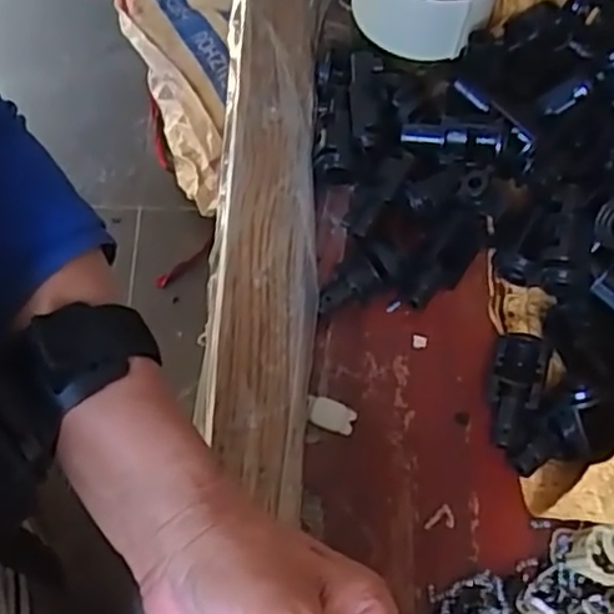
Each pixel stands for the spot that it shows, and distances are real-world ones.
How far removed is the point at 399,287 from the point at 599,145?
124mm

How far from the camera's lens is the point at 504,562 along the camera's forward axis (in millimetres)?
331

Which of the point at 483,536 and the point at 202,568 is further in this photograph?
the point at 483,536

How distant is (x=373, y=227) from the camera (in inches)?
15.12

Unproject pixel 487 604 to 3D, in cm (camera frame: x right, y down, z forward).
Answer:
(7.7, 12.7, 32.0)

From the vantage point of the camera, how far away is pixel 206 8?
1190 millimetres

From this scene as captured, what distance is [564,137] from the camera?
391 mm

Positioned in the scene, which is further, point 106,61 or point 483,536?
point 106,61

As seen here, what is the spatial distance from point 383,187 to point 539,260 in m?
0.086

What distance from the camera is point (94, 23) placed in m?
1.499

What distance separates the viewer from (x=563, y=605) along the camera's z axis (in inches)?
12.63

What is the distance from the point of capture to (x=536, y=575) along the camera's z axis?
1.074 feet

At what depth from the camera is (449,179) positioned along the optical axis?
39.5 centimetres

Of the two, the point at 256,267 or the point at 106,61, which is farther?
the point at 106,61

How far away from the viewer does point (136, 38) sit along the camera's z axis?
115.2cm

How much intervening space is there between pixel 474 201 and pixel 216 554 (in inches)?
8.09

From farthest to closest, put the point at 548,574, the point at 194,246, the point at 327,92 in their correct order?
the point at 194,246 → the point at 327,92 → the point at 548,574

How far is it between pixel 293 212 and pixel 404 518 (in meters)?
0.159

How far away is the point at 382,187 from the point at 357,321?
6.9 centimetres

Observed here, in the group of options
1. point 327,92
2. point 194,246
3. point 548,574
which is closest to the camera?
point 548,574

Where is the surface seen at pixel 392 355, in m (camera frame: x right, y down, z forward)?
(0.042, 0.024, 0.373)

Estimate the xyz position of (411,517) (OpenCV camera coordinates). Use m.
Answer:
(0.047, 0.094, 0.339)

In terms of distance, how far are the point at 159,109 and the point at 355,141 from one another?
1.056 metres
